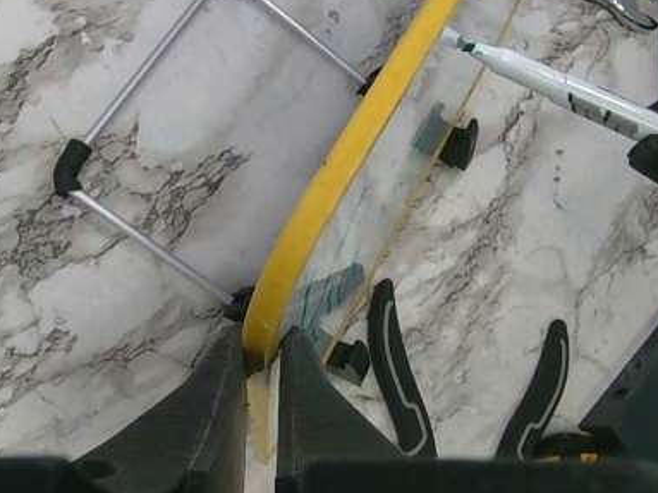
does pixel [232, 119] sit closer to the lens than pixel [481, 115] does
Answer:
Yes.
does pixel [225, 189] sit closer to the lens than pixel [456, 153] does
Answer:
Yes.
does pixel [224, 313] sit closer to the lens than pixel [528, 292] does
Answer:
Yes.
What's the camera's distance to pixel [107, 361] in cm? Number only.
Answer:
28.9
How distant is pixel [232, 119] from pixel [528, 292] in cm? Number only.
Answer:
19.5
